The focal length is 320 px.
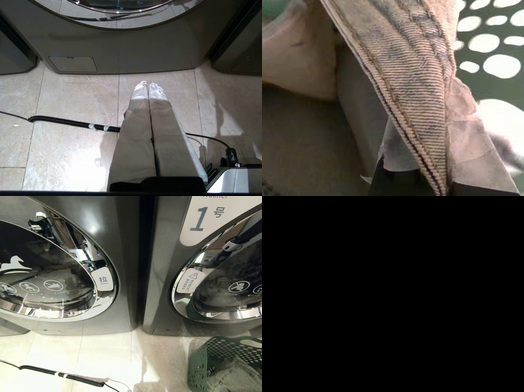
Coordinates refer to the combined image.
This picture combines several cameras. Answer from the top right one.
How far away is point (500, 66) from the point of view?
0.798 feet

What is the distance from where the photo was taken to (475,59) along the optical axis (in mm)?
259

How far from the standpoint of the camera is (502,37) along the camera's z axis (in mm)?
255

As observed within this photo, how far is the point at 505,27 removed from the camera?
257 millimetres

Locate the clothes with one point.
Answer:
(406, 45)
